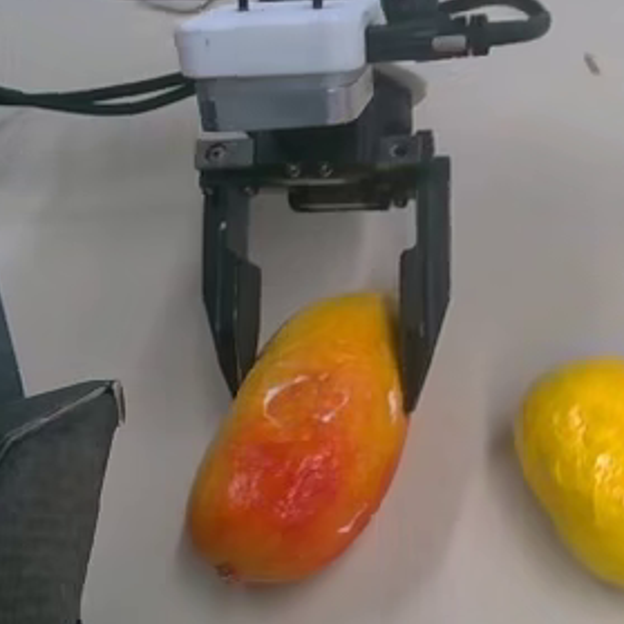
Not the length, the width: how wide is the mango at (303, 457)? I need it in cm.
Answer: 5.1
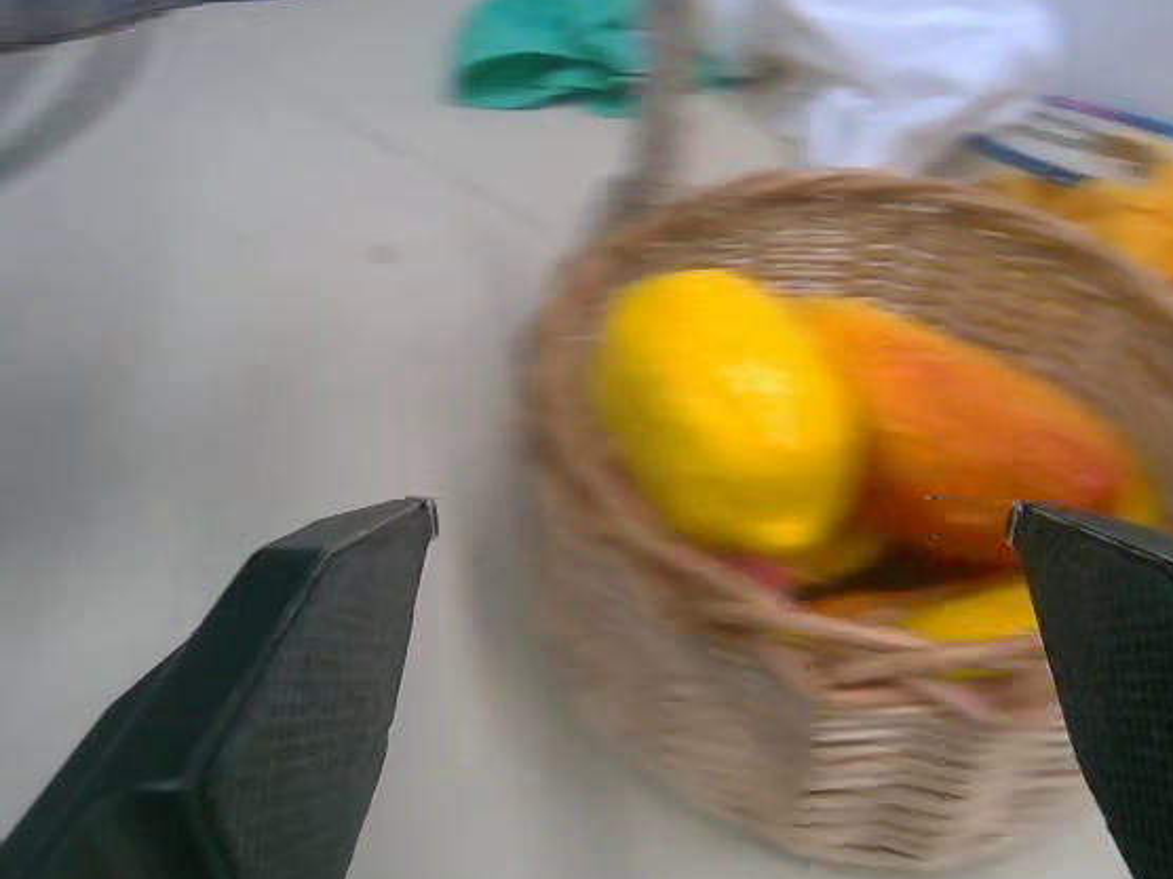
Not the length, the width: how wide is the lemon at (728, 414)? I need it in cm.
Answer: 5.5
